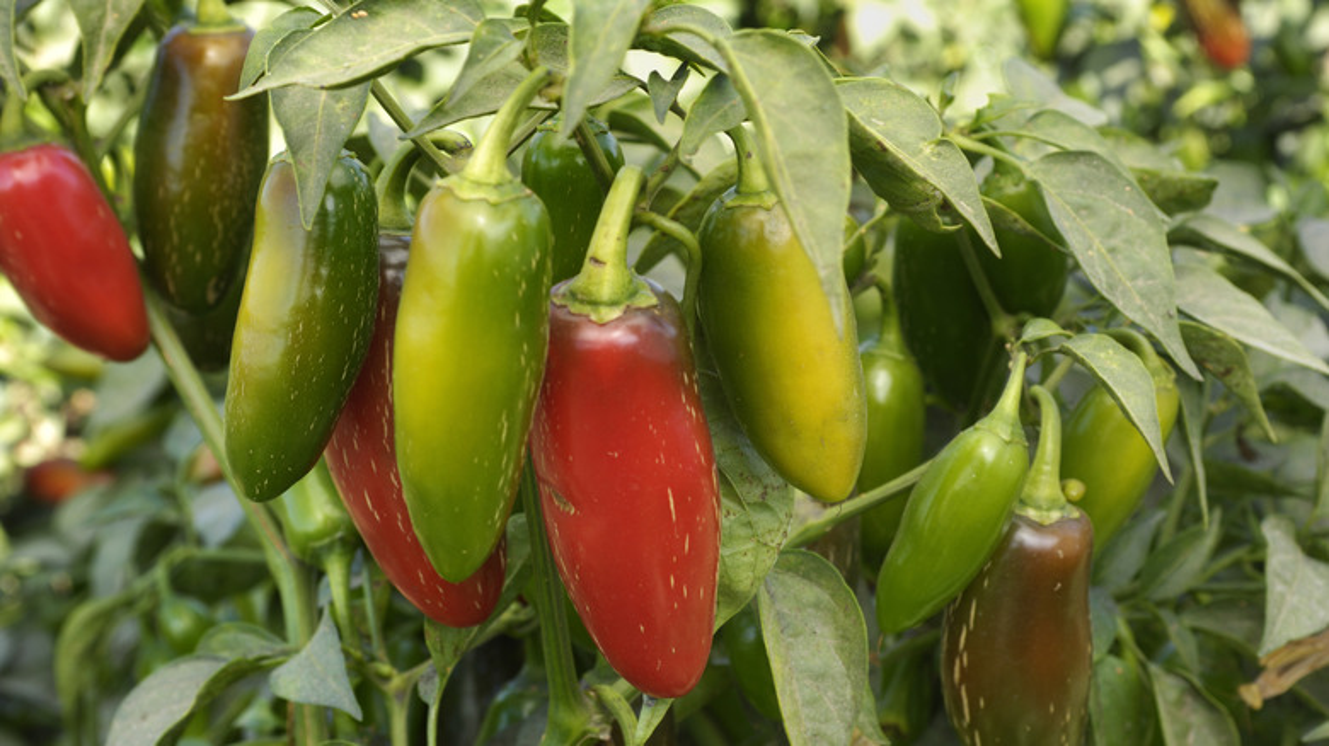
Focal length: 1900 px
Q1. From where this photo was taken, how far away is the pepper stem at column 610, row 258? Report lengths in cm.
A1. 35.1 cm

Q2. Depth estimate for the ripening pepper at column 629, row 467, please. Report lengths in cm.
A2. 35.6 cm

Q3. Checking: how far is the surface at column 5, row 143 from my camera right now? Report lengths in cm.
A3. 48.6 cm

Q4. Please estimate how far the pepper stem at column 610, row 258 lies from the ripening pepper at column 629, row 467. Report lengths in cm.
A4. 3.9 cm

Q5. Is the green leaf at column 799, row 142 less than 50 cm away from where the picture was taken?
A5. Yes

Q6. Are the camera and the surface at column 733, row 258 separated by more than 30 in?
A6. No

